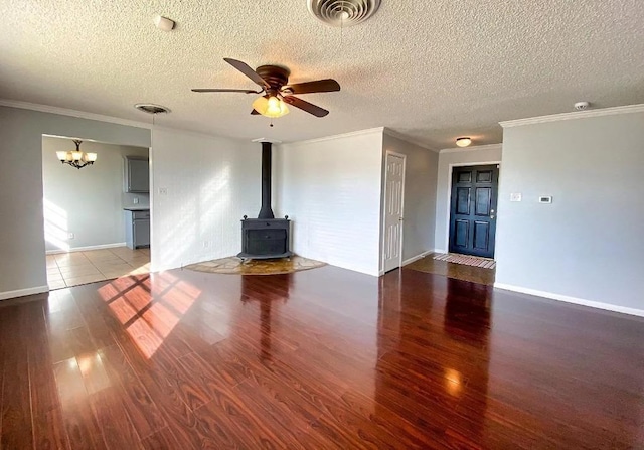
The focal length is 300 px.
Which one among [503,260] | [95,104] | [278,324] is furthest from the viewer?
[503,260]

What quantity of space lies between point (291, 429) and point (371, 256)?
11.6 ft

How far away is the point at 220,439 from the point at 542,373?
2338 millimetres

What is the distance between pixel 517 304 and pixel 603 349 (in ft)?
3.58

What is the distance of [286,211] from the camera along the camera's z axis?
258 inches

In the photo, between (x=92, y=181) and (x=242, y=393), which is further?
(x=92, y=181)

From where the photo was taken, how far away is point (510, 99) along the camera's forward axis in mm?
3266

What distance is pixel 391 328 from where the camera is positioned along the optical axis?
120 inches

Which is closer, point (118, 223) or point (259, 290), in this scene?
point (259, 290)

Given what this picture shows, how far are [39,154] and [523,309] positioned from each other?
6352 millimetres

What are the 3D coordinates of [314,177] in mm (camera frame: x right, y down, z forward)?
(-147, -922, 5910)

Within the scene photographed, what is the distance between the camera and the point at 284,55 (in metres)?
2.35

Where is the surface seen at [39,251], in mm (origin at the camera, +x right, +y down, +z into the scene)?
(-3699, 343, 3975)

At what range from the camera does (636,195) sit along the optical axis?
347cm

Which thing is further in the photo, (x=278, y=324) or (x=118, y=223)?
(x=118, y=223)

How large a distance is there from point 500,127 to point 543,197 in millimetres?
1258

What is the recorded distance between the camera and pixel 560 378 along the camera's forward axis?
227 cm

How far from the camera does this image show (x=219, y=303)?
364 cm

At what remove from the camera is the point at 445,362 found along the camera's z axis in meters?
2.44

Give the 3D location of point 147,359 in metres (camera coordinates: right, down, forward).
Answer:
(-1.39, 1.07, 2.41)

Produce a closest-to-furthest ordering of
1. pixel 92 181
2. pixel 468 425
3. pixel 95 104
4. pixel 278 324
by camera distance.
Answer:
pixel 468 425 → pixel 278 324 → pixel 95 104 → pixel 92 181

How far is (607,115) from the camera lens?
11.7 feet

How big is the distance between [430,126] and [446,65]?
220cm
